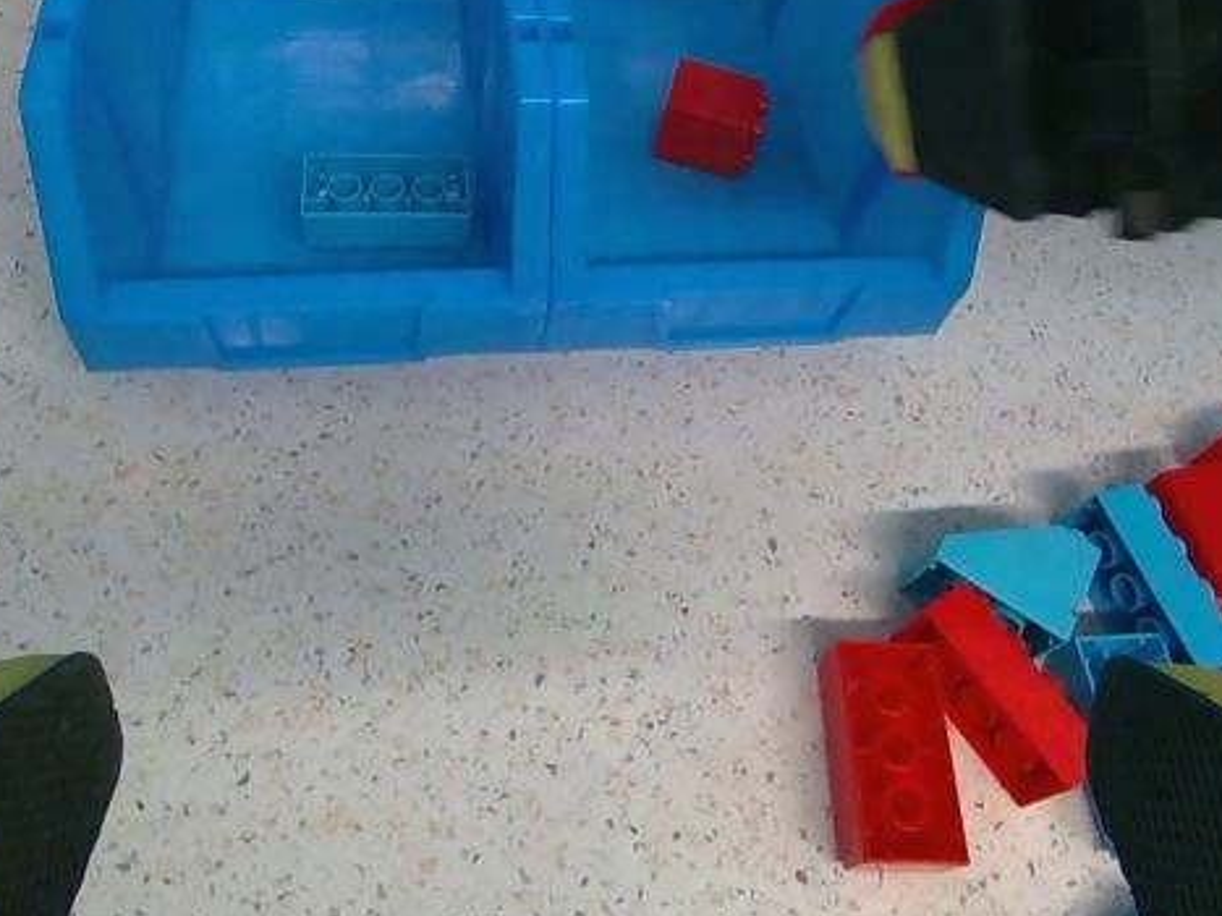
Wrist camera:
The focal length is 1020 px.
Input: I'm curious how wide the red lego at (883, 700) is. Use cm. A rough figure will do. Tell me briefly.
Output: 4 centimetres
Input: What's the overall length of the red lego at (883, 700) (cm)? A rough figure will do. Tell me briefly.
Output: Somewhere around 6 centimetres.
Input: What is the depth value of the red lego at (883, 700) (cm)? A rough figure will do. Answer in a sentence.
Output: I'd estimate 31 centimetres.
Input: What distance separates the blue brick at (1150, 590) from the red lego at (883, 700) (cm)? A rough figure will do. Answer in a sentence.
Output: It's about 10 centimetres.
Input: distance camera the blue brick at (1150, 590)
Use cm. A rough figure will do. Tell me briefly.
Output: Close to 33 centimetres.
